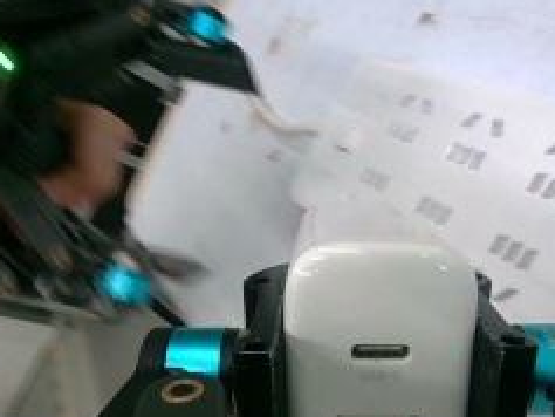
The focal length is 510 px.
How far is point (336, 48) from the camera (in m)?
0.349
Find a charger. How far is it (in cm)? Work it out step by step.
Location: (375, 394)
Endpoints: (289, 381), (467, 381)
Span in the image = 467 − 289 = 178 px
Actual span ≈ 3.0 cm
Distance from the camera = focal length × actual span ÷ span in the image = 510 × 3.0 ÷ 178 = 8.6 cm
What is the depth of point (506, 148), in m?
0.191
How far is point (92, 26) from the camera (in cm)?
19.0
